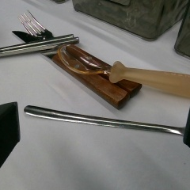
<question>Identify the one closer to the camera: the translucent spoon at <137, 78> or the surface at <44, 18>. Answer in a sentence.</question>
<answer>Looking at the translucent spoon at <137, 78> and the surface at <44, 18>, the camera sits closer to the translucent spoon at <137, 78>.</answer>
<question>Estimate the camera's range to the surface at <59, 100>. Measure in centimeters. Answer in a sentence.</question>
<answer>The estimated depth of the surface at <59, 100> from the camera is 16 centimeters.</answer>
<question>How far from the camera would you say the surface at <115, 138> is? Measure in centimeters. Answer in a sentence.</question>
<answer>The camera sees the surface at <115, 138> at a depth of 13 centimeters.</answer>
